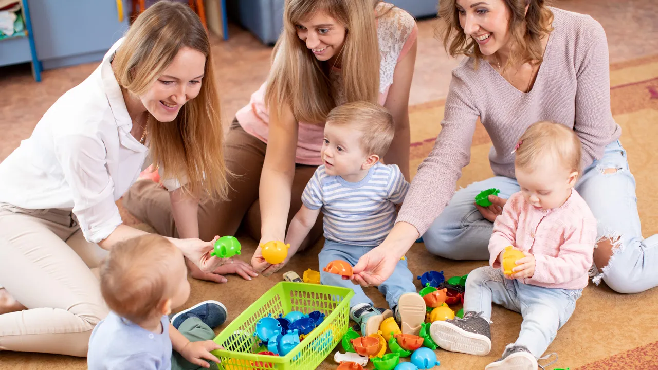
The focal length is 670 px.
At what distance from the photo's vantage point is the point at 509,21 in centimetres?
163

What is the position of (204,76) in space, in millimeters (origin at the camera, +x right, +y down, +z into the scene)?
(-295, -257, 1601)

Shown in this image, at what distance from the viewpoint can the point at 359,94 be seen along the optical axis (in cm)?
180

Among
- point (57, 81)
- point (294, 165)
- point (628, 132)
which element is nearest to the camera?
point (294, 165)

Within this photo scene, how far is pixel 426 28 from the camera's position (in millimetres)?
3816

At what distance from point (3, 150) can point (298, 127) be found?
1325mm

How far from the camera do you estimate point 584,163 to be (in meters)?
1.79

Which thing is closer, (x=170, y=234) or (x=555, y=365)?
(x=555, y=365)

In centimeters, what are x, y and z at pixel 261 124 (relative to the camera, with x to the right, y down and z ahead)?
(-21, -19, 213)

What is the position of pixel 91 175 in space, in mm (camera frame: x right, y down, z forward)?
(-535, -21, 1519)

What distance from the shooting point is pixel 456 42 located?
5.67 ft

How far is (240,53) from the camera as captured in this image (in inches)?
142

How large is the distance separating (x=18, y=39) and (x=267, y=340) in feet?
7.66

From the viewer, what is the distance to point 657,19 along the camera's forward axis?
12.1 feet

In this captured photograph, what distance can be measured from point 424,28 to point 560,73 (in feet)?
7.21

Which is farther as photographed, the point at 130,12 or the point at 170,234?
the point at 130,12

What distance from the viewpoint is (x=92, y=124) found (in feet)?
4.92

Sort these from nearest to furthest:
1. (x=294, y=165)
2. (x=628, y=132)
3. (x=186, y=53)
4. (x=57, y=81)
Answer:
1. (x=186, y=53)
2. (x=294, y=165)
3. (x=628, y=132)
4. (x=57, y=81)

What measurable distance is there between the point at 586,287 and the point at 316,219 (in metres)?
0.76

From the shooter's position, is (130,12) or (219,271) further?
(130,12)

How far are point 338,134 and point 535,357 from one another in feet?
2.29

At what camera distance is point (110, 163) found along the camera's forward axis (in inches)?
62.3

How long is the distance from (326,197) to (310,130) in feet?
1.08
